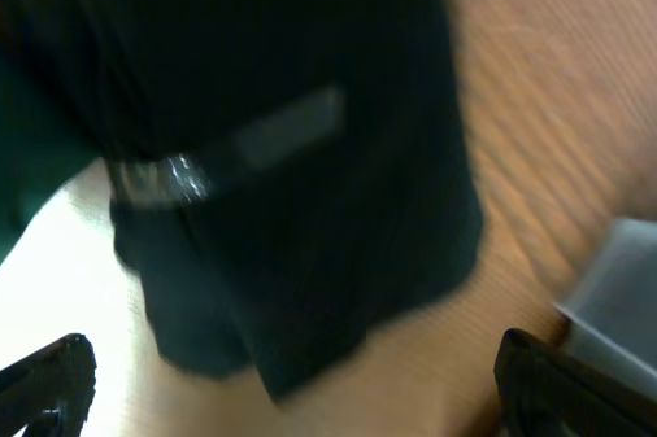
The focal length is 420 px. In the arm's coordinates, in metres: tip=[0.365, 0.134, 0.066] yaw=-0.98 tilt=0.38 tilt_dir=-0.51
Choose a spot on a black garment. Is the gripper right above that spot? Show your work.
Black garment: pixel (181, 52)
Going straight down, the gripper lands at: (237, 275)
Error right in the image ≈ -0.015 m
Error up in the image ≈ 0.065 m
Image right, in the arm's axes = (cos(yaw), sin(yaw)) = (cos(-0.98), sin(-0.98)) = (0.557, -0.830)
Image up, in the arm's axes = (-sin(yaw), cos(yaw)) = (0.830, 0.557)
Move = error right · image right + error up · image up = -0.015 · (0.557, -0.830) + 0.065 · (0.830, 0.557) = (0.046, 0.049) m
Goal = tip + move = (0.365, 0.134) + (0.046, 0.049) = (0.411, 0.183) m
Length of the move = √(0.046² + 0.049²) = 0.067 m
Lined up (within 0.02 m)? 0.067 ≥ 0.02, so no
